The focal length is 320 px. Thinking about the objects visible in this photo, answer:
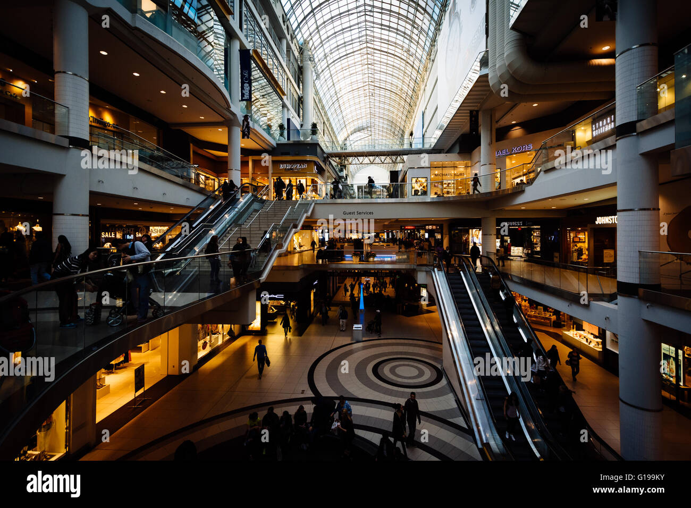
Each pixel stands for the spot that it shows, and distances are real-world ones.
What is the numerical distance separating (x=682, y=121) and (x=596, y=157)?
3.14m

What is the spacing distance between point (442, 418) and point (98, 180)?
12853mm

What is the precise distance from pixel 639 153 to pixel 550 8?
211 inches

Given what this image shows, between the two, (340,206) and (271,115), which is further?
(271,115)

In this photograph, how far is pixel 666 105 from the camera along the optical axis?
636 cm

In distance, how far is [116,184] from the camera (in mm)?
10359

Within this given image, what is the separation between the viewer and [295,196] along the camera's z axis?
90.2ft

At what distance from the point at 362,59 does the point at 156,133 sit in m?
40.6

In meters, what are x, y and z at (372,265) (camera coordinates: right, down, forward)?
(1.61, 0.67, 18.58)

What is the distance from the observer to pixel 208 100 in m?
16.5

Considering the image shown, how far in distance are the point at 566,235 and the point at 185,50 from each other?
20843mm

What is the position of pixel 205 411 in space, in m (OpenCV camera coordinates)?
(-4.56, 5.15, 10.31)

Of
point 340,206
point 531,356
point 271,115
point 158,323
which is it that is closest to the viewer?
point 158,323

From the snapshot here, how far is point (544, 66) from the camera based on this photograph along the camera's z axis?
35.6 ft

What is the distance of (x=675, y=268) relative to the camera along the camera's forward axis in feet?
20.9

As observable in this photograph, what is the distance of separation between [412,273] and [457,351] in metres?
8.86

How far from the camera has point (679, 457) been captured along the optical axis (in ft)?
26.0

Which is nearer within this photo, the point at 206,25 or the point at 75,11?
the point at 75,11

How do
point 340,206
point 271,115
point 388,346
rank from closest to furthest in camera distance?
1. point 388,346
2. point 340,206
3. point 271,115

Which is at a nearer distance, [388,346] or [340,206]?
[388,346]

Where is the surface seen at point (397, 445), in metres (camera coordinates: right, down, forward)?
(1.41, 5.21, 8.59)

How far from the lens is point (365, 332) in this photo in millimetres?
18875

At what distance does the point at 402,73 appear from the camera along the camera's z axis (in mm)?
47312
